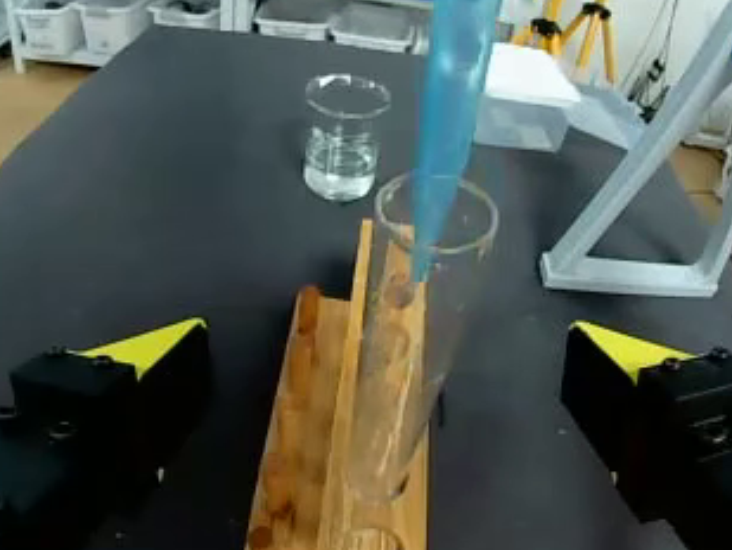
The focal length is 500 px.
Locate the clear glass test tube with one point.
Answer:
(403, 385)

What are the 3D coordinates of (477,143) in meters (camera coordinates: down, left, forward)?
(-0.130, -0.112, 0.482)

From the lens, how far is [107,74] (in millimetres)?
492

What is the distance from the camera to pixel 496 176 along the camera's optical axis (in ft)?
1.46

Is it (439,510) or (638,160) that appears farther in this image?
(638,160)

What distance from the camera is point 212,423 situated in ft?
0.85

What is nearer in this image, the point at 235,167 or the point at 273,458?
the point at 273,458

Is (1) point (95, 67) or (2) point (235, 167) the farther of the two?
(1) point (95, 67)

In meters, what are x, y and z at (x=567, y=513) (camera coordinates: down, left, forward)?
(0.138, -0.105, 0.239)

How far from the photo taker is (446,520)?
23.7 centimetres

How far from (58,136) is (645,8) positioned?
250.5 cm

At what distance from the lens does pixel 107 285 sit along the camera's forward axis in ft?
1.01

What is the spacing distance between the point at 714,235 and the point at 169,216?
0.43 m

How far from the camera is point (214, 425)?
0.850 feet

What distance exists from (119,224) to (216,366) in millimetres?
145

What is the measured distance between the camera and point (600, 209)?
0.31m

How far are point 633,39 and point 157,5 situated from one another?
2.26 metres

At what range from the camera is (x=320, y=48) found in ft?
1.99
